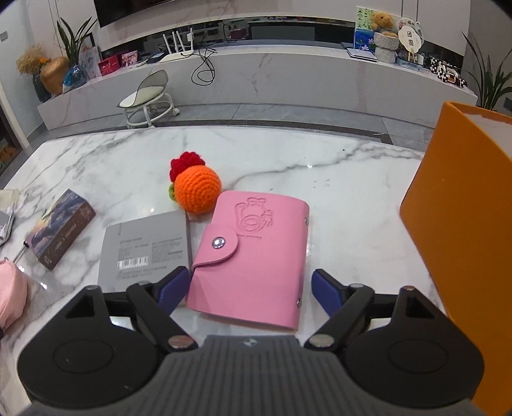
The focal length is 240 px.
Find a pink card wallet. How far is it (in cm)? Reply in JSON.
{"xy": [248, 268], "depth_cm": 15.8}
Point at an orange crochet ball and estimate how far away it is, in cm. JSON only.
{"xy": [198, 185], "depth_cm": 19.5}
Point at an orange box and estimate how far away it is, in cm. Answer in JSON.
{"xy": [456, 210], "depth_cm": 12.3}
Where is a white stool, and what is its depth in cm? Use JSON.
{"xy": [150, 93], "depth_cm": 106.9}
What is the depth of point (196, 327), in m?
0.15
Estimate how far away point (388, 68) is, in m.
0.90
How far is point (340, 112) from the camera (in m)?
1.15
